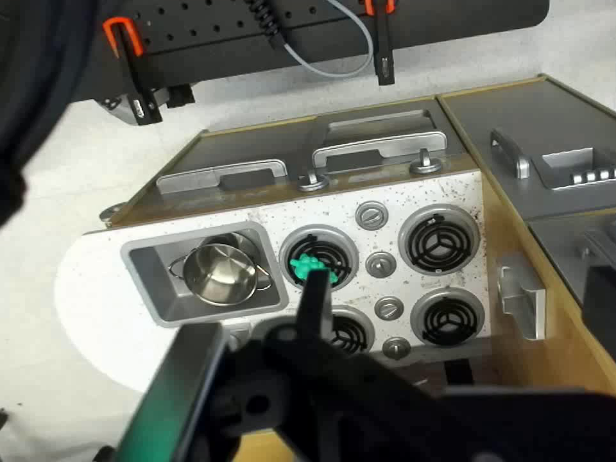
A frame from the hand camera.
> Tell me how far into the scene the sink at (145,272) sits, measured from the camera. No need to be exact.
82 centimetres
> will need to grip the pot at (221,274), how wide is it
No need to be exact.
13 centimetres
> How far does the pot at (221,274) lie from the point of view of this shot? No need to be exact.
83 centimetres
